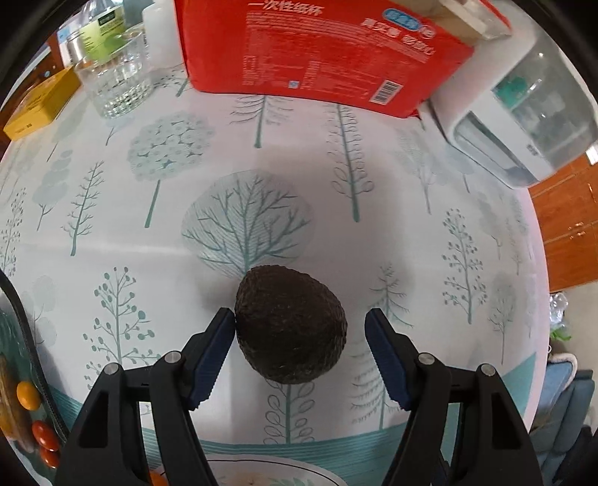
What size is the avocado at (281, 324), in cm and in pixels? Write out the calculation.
Actual span ~ 6.0 cm
Edges: (234, 309), (345, 346)
Span in the image = sqrt((345 - 234)**2 + (346 - 309)**2) = 117 px
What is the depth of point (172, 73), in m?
0.192
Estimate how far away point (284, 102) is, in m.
0.206
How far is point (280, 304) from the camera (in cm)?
10.5
